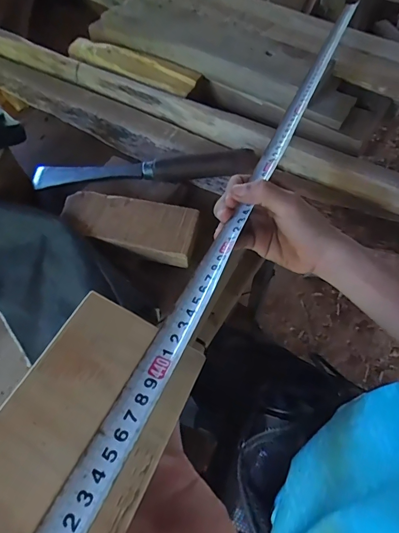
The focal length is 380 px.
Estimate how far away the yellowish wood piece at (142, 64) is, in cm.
54.2
